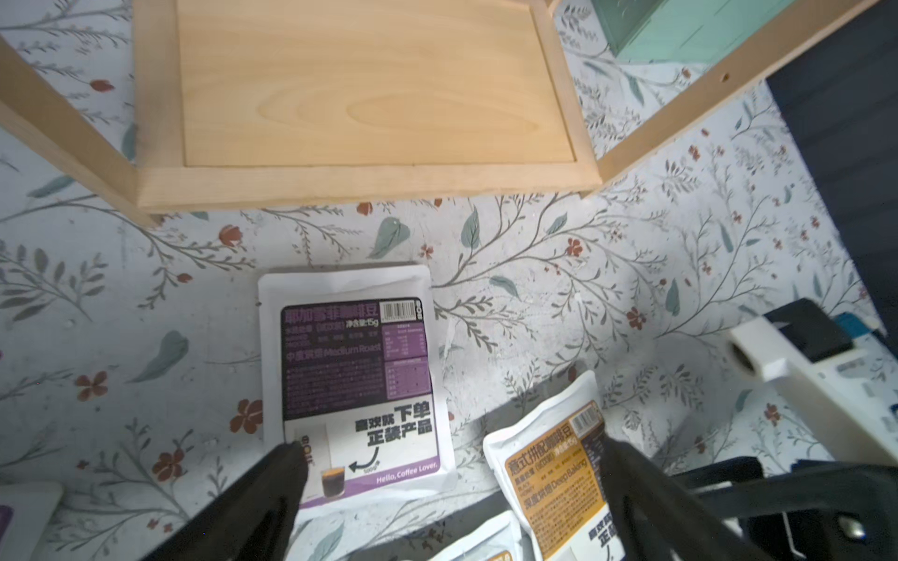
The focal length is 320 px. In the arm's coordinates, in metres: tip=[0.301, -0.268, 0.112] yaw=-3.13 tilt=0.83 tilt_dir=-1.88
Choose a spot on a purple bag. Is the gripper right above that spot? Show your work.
Purple bag: pixel (355, 378)
Going straight down, the gripper lands at: (398, 426)
Error right in the image ≈ -0.026 m
Error up in the image ≈ 0.023 m
Image right, in the arm's axes = (cos(yaw), sin(yaw)) = (cos(-3.13), sin(-3.13)) = (-1.000, -0.012)
Image up, in the arm's axes = (-sin(yaw), cos(yaw)) = (0.012, -1.000)
Move = error right · image right + error up · image up = -0.026 · (-1.000, -0.012) + 0.023 · (0.012, -1.000) = (0.026, -0.023) m
Goal = tip + move = (0.301, -0.268) + (0.026, -0.023) = (0.327, -0.291) m
Length of the move = √(0.026² + (-0.023)²) = 0.035 m
Lined up (within 0.02 m)? 0.035 ≥ 0.02, so no
